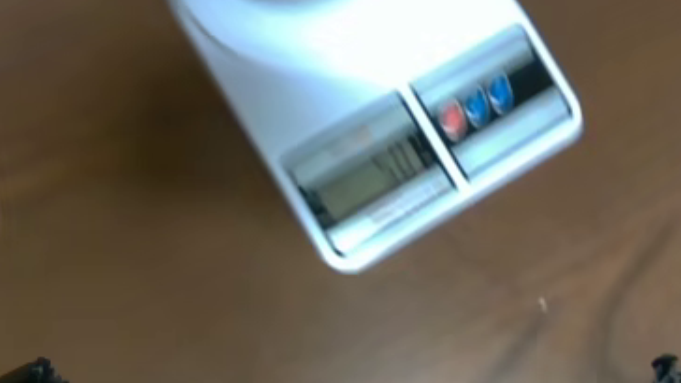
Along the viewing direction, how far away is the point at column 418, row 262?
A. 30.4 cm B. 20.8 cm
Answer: A. 30.4 cm
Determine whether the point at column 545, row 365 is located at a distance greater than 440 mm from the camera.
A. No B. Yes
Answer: A. No
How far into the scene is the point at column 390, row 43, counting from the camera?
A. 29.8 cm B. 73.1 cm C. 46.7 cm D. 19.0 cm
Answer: A. 29.8 cm
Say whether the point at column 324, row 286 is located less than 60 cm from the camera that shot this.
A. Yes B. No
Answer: A. Yes
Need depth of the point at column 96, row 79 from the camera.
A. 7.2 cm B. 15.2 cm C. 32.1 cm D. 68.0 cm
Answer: C. 32.1 cm
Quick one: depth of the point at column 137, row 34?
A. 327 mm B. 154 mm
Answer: A. 327 mm
